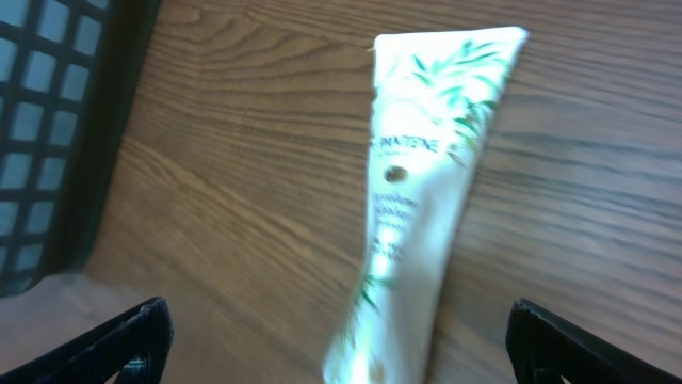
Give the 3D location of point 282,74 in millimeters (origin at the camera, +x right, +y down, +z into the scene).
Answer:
(-39, -82, 245)

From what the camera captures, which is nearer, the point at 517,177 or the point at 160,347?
the point at 160,347

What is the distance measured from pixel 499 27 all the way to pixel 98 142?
0.32m

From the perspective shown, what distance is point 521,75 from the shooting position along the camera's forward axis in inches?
7.04

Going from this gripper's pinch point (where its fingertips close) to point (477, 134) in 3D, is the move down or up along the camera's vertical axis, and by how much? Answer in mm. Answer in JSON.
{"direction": "up", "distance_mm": 61}

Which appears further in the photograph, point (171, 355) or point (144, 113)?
point (144, 113)

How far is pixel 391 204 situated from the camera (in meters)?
0.16

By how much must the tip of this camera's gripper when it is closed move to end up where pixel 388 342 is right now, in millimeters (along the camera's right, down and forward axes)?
(23, 34, 61)

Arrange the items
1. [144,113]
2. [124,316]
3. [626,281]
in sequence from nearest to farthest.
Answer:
1. [124,316]
2. [626,281]
3. [144,113]

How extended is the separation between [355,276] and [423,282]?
0.176 feet

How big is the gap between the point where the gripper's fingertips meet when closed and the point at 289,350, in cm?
15.3

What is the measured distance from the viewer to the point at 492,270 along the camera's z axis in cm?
17.8

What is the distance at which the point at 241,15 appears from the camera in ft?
0.87

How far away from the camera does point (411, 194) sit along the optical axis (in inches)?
6.15

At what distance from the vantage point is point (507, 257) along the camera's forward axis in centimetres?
17.6

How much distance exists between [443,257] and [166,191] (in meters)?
0.23

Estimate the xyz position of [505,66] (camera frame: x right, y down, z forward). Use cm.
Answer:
(7.7, -5.7, 15.8)

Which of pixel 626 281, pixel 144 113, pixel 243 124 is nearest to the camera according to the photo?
pixel 626 281

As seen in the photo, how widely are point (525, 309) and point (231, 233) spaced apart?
0.21 metres

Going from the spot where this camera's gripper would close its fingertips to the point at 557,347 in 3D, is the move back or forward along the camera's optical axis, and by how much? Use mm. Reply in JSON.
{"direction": "back", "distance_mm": 21}

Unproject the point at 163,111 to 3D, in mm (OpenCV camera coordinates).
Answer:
(-150, -68, 296)

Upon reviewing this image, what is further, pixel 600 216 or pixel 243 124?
pixel 243 124

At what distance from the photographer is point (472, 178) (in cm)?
18.6

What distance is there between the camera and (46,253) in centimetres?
28.8

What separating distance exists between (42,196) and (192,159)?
0.395 feet

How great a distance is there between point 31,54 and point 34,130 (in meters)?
0.05

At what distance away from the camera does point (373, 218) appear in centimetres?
16.2
